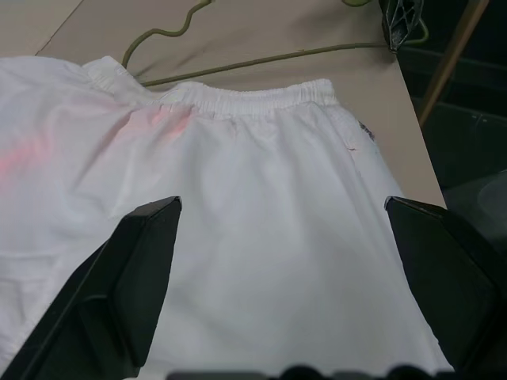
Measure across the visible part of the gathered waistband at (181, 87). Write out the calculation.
Physical size ~ 21.7 cm
Edges: (91, 78), (337, 103)
Size in the image = sqrt((337 - 91)**2 + (103 - 78)**2) = 247 px
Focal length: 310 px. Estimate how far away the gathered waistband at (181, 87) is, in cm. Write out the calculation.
Distance from the camera = focal length * physical size / size in the image = 310 * 21.7 / 247 = 27.2 cm
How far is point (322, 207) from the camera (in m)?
0.193
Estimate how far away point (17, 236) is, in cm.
19.7
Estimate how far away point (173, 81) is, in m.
0.296
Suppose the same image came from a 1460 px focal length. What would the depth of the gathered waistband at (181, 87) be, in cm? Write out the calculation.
Distance from the camera = focal length * physical size / size in the image = 1460 * 21.7 / 247 = 128.3 cm
